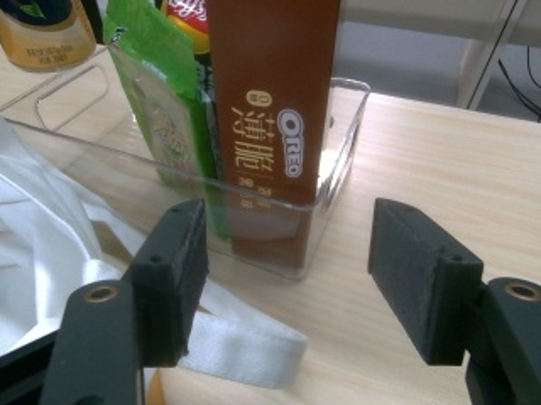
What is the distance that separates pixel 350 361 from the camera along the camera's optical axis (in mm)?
221

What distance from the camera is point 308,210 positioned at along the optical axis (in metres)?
0.20

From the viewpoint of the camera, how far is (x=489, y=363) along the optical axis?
0.221 ft

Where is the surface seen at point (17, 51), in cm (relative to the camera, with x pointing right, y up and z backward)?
(-16.7, 10.0, -23.6)

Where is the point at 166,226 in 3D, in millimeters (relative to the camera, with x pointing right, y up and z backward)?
(-24, -6, -85)

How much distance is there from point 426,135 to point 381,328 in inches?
8.88

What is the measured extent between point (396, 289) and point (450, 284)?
0.063 ft

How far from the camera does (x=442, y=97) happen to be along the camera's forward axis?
5.434 ft

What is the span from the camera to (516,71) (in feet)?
5.75

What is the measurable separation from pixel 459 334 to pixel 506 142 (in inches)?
14.49

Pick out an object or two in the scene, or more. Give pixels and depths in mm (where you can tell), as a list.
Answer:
- clear plastic bin (338, 127)
- white bag strap (244, 346): 156 mm
- green snack packet (161, 110)
- brown Oreo box (276, 102): 166 mm

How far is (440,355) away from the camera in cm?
7.7

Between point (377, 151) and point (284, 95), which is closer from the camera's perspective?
point (284, 95)

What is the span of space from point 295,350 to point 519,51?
2252 mm

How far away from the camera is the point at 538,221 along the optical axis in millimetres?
301

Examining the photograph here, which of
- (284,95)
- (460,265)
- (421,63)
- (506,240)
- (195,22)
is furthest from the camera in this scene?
(421,63)

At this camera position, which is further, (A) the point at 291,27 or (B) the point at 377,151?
(B) the point at 377,151

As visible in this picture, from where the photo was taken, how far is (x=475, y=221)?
30.0 cm
